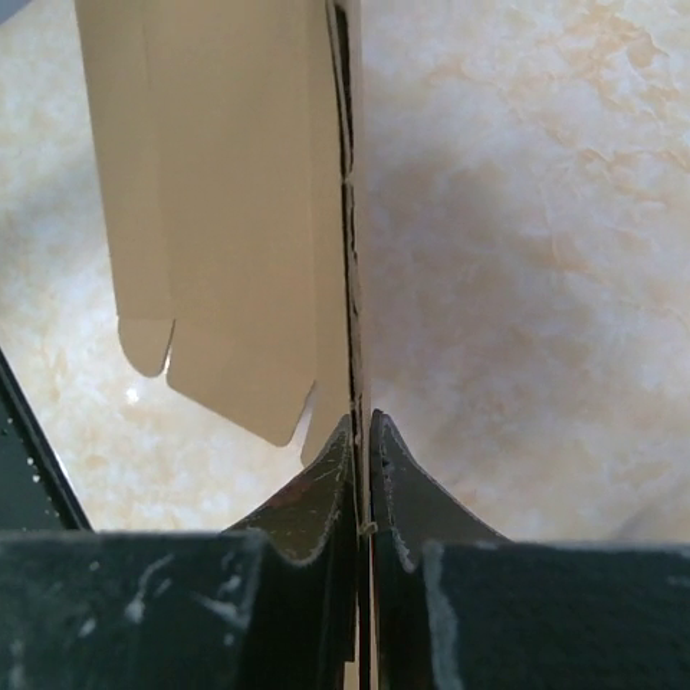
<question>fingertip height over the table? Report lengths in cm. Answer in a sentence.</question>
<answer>The tips are 30.5 cm up.</answer>
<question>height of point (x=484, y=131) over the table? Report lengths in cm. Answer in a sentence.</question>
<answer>Its height is 0.0 cm.</answer>
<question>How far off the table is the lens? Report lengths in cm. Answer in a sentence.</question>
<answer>The camera is at 45.3 cm.</answer>
